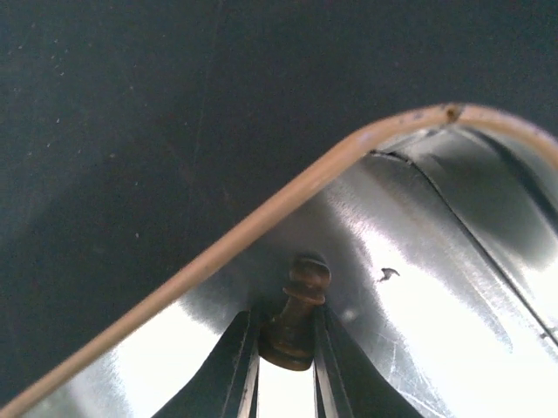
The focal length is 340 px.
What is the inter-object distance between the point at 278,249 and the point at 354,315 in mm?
29

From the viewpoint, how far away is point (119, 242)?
107 mm

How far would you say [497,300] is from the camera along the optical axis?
0.094 meters

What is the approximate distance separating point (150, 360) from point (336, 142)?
0.291 ft

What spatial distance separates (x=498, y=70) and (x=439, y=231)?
0.156 ft

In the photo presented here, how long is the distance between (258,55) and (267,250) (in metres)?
0.058

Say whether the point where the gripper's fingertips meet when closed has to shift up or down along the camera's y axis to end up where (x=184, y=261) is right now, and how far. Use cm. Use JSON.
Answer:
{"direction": "up", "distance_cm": 1.7}

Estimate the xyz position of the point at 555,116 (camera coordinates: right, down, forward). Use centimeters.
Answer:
(7.7, -2.6, 9.3)

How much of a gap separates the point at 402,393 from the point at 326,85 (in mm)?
93

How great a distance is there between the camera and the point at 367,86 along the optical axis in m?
0.098

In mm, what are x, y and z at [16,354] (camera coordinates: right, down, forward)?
(-87, 49, 113)

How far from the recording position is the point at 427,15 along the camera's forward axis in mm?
95

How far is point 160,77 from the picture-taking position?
0.103 m

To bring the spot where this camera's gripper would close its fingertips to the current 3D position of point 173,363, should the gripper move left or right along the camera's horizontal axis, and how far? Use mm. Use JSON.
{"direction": "left", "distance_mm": 35}

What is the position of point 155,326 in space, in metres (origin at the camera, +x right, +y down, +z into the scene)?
(-0.037, 0.036, 0.106)

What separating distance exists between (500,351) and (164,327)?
0.099 metres

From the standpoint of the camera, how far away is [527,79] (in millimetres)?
93

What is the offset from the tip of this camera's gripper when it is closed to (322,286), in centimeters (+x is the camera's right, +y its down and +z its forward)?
(1.0, -1.2, 0.0)

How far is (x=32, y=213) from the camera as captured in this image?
0.110 metres

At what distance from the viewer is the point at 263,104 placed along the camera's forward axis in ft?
0.331

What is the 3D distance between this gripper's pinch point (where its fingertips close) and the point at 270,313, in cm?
0.8

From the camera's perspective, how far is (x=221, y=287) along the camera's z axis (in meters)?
0.104
